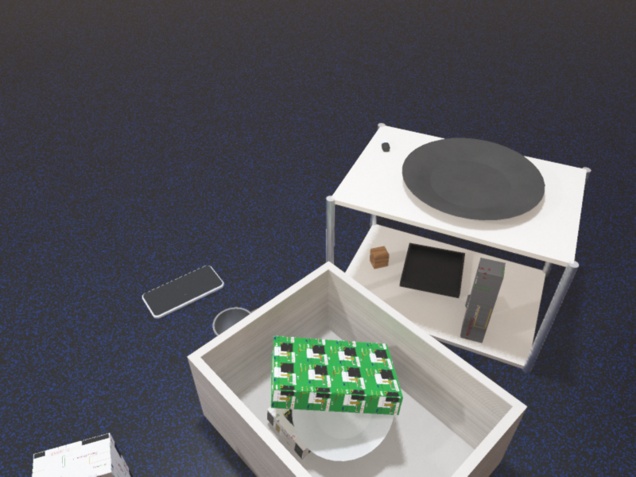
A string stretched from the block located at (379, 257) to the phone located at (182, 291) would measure 42.5 centimeters.
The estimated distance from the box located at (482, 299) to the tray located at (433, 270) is 22.3 centimeters.
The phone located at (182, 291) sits 113.9 centimeters from the camera.
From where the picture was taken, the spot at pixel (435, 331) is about 105.5 centimeters away.
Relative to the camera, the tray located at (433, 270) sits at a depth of 117.4 centimeters.
